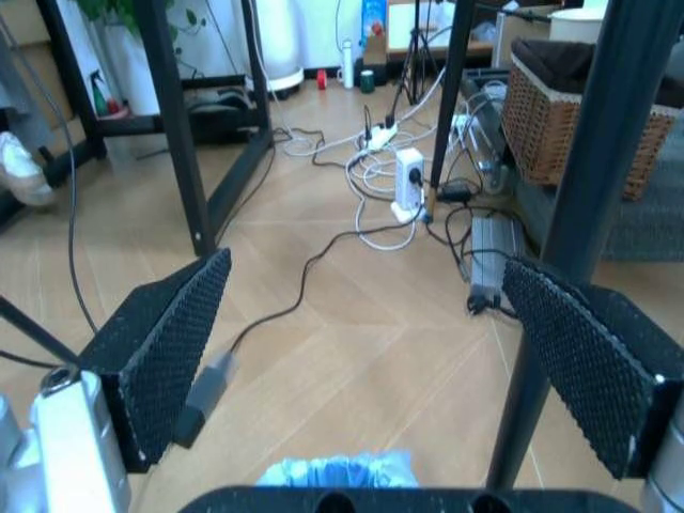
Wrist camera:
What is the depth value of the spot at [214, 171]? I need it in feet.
Its depth is about 4.9 ft.

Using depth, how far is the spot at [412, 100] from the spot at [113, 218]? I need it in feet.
It's about 4.9 ft.

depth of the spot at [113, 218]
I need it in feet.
Around 4.2 ft.

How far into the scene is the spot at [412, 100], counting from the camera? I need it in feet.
Somewhere near 6.2 ft.

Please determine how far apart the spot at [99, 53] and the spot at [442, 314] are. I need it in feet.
7.7 ft or so.

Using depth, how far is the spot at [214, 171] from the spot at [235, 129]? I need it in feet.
About 0.7 ft apart.

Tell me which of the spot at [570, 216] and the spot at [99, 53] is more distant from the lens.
The spot at [99, 53] is the more distant one.

